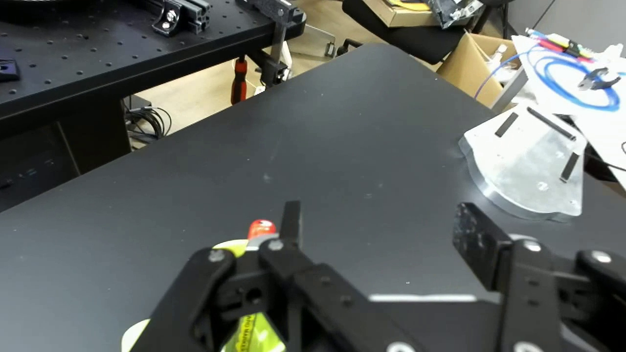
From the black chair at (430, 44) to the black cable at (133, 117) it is 48 inches.
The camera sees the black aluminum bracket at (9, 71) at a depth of 13 inches.
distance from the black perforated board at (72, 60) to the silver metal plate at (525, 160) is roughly 24 inches
